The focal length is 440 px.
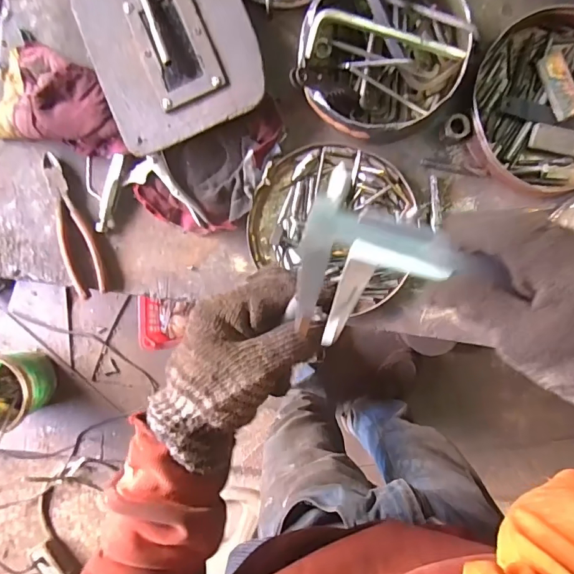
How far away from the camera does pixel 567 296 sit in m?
0.22

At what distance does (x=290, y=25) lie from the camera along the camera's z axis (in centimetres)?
51.5

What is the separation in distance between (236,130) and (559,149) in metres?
0.38

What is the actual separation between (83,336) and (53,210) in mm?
786

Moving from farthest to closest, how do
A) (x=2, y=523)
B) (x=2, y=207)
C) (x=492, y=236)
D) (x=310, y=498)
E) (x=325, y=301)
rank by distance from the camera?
(x=2, y=523) > (x=2, y=207) > (x=310, y=498) > (x=325, y=301) > (x=492, y=236)

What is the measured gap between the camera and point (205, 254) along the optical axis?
1.806 feet

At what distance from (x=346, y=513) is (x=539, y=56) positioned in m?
0.55

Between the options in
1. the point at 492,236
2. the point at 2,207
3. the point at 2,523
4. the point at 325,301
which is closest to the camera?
the point at 492,236

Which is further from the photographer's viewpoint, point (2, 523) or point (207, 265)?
point (2, 523)

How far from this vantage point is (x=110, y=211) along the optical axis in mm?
544

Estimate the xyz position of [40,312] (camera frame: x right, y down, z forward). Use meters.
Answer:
(-0.664, 0.069, 1.234)

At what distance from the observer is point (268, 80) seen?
0.53 meters

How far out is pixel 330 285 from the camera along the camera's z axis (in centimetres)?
28.7

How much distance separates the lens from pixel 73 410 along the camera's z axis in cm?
125.4

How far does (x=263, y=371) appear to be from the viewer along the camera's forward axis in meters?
0.30

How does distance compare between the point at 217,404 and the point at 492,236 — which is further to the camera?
the point at 217,404

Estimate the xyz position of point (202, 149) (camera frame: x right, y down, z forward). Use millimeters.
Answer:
(-99, -163, 533)

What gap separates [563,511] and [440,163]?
38.8 cm

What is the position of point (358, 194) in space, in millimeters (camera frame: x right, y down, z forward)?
(87, -111, 528)

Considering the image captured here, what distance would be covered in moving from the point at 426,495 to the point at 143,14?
2.046ft

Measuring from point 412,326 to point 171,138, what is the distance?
1.185 feet

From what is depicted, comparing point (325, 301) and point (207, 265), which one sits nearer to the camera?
point (325, 301)

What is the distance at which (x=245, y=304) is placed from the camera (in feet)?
1.02
